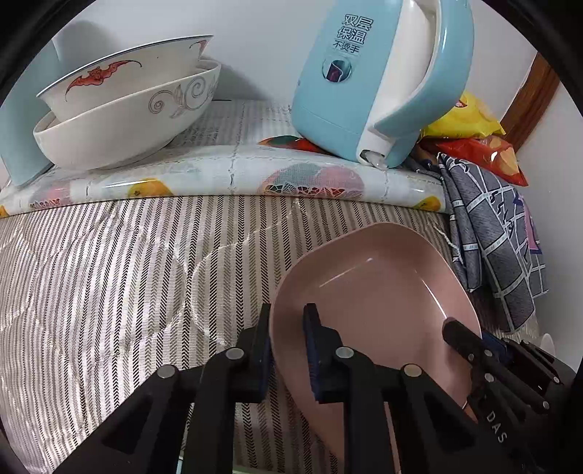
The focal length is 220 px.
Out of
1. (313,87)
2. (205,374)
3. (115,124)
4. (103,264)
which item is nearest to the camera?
(205,374)

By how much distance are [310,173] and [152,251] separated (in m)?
0.12

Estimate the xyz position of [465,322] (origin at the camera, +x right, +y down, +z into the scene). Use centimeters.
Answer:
(13.6, 5.3, 12.5)

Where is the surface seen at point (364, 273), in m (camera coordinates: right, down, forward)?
(0.053, 0.013, 0.148)

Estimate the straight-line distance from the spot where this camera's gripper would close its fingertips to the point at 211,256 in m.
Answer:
0.06

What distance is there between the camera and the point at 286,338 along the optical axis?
0.11 metres

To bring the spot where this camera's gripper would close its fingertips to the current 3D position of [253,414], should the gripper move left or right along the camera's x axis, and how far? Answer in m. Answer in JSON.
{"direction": "left", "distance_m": 0.018}

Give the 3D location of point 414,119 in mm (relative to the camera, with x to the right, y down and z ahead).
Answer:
(88, -93, 116)

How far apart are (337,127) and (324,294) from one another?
0.15 meters

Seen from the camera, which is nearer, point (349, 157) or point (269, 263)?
point (269, 263)

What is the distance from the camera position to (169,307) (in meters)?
0.12

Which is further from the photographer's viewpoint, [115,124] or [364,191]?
[364,191]

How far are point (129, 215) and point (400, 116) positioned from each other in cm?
21.0

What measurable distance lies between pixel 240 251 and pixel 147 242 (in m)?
0.07

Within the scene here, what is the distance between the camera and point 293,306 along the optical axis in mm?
122

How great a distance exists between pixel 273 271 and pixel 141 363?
0.334ft

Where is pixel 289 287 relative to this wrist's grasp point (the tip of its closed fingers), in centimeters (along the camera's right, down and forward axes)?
(0.1, -1.7, -1.5)

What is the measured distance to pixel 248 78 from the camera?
0.23m

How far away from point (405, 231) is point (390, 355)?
0.283 ft

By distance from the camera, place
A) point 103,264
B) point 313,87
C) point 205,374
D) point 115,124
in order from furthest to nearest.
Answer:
point 313,87 > point 103,264 > point 115,124 > point 205,374

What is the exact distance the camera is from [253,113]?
9.20 inches

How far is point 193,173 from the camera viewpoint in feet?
0.46

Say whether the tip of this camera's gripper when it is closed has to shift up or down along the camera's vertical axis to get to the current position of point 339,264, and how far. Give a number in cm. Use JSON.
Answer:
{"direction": "up", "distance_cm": 2.8}

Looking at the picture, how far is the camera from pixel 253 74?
0.23 metres

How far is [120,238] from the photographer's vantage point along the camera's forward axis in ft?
0.42

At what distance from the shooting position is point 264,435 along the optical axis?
0.09 m

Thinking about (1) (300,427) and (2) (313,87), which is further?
(2) (313,87)
